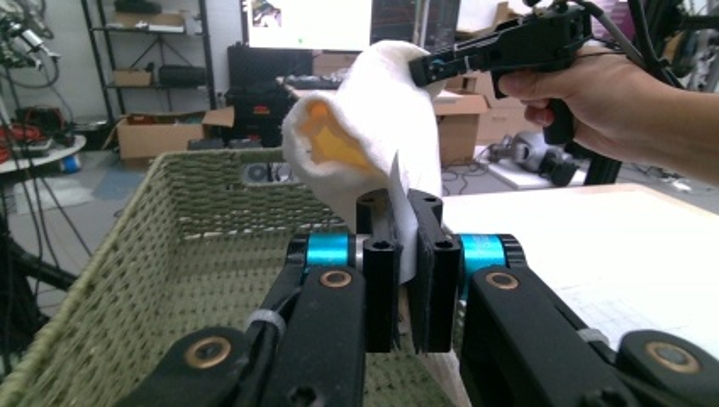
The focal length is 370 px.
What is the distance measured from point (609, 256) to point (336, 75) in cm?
160.4

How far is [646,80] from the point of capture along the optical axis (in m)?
0.249

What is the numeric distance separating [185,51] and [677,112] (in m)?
3.208

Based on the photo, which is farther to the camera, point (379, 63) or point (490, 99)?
point (490, 99)

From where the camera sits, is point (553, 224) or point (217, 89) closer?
point (553, 224)

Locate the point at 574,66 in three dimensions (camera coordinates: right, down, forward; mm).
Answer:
(161, -103, 274)

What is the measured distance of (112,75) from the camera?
2.730 m

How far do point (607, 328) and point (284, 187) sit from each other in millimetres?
397

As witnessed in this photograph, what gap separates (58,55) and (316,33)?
2078mm

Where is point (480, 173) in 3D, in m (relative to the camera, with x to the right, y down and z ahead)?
(0.883, -0.219, 2.688)

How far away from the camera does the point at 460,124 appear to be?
2644 millimetres

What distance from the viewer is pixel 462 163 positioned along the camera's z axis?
9.202 feet

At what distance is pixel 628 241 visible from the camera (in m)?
0.543

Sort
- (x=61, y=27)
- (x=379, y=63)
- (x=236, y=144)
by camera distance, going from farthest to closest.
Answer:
1. (x=61, y=27)
2. (x=236, y=144)
3. (x=379, y=63)

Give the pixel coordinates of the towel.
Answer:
(373, 128)

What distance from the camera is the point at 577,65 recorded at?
0.274 m

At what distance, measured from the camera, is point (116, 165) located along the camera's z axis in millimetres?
2507

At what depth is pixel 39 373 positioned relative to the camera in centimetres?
17.3
